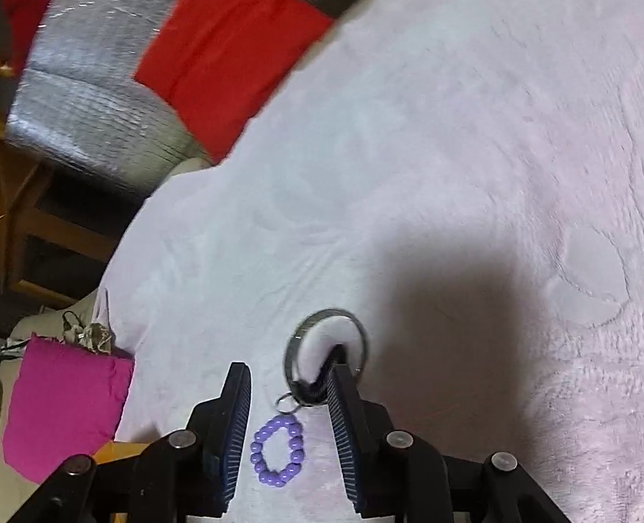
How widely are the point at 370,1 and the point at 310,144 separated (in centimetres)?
26.8

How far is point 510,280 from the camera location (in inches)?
6.49

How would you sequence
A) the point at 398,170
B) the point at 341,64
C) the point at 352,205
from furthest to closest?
1. the point at 341,64
2. the point at 352,205
3. the point at 398,170

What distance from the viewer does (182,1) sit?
2.020 ft

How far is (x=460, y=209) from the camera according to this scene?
0.203 metres

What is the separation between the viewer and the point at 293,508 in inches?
7.83

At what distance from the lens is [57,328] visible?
2.866 feet

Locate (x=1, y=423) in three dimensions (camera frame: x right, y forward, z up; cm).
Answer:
(-97.8, 65.3, -49.5)

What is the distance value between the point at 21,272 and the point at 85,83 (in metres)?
0.698

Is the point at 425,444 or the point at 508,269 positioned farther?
the point at 508,269

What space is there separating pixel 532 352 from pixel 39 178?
126.8 centimetres

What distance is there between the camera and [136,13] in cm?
63.1

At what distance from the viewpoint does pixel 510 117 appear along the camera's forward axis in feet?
0.628

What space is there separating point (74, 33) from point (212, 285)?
83.3 cm

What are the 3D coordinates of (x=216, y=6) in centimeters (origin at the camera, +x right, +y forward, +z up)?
(-21.4, 60.3, 57.3)

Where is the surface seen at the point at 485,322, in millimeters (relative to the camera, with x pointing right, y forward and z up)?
(86, 167, -30)

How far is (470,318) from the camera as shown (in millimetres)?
174

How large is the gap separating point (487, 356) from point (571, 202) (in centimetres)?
9.3

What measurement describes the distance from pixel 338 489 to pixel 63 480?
0.175 meters

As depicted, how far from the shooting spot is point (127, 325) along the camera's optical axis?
699 millimetres

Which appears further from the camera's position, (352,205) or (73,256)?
(73,256)

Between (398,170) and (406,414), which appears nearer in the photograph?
(406,414)

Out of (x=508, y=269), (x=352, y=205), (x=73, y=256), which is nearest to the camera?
(x=508, y=269)
